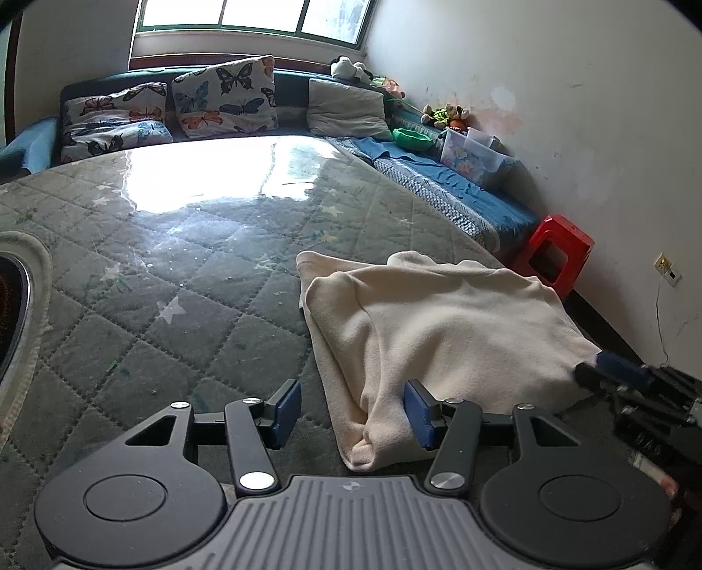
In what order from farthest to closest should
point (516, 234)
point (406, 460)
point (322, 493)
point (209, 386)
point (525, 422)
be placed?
point (516, 234), point (209, 386), point (406, 460), point (525, 422), point (322, 493)

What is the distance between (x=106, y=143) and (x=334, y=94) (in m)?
1.446

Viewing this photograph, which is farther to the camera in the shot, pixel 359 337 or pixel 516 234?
pixel 516 234

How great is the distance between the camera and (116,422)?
0.438ft

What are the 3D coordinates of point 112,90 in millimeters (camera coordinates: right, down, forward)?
(-1290, -1176, 1085)

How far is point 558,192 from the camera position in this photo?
153.1 cm

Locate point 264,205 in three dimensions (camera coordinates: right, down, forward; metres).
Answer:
(-0.095, -0.112, 0.335)

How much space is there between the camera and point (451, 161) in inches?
71.53

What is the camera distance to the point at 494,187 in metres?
1.723

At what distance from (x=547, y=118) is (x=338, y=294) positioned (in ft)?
6.599

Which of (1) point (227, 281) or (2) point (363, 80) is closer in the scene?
(1) point (227, 281)

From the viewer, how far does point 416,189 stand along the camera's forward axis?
151.3 cm

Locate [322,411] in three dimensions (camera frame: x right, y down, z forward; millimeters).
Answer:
(-17, 59, 179)

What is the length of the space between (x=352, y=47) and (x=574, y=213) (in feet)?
8.085

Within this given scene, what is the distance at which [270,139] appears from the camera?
0.519 metres

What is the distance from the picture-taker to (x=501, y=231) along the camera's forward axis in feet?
4.421

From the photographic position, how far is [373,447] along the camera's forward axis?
0.140 metres

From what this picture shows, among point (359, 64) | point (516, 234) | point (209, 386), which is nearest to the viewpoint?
point (209, 386)

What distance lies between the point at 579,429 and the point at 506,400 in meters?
0.104

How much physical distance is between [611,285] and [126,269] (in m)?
2.021

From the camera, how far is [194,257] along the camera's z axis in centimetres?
24.7

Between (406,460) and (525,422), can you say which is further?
(406,460)

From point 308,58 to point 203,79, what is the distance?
1.331 meters
